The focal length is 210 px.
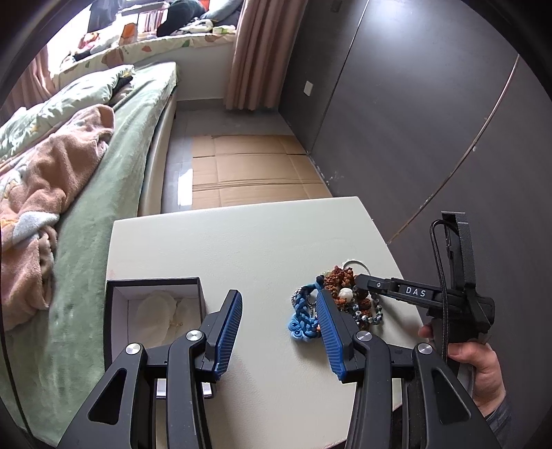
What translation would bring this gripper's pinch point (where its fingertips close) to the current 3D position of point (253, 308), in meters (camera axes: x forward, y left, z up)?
(0.112, 0.029, -0.046)

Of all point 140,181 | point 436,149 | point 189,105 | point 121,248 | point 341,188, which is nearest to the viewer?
point 121,248

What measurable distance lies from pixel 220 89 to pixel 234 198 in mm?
1062

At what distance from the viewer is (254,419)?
167mm

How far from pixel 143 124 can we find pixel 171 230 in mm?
431

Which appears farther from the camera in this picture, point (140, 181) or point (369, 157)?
point (369, 157)

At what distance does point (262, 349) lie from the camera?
0.714 ft

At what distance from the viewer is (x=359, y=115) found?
754 mm

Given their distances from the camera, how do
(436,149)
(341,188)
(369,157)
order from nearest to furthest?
(436,149) → (369,157) → (341,188)

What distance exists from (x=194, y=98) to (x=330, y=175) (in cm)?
121.4

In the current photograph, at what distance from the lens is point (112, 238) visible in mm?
243

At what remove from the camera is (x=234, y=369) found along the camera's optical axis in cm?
19.7

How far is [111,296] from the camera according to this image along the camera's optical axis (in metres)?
0.163

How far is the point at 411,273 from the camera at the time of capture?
0.641 metres

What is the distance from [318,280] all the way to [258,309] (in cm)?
8.1

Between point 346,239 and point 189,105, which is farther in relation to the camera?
point 189,105

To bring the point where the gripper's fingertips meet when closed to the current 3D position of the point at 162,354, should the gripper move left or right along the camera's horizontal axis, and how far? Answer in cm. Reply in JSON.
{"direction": "left", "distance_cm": 4.7}

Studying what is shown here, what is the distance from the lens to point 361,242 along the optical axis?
0.330 meters

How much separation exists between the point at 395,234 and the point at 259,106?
1386 millimetres

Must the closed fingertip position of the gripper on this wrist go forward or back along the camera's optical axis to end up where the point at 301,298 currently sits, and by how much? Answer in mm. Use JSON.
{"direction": "forward", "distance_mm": 119}

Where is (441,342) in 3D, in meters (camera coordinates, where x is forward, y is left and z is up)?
(0.148, -0.165, -0.102)

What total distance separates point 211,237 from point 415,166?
657mm

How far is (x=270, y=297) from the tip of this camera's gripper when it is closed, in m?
0.130

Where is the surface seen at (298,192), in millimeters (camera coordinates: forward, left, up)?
(1019, -100, 231)

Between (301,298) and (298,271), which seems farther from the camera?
(298,271)

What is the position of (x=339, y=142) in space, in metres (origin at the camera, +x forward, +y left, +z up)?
(0.924, -0.302, 0.474)

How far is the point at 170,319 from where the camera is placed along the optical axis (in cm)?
19.6
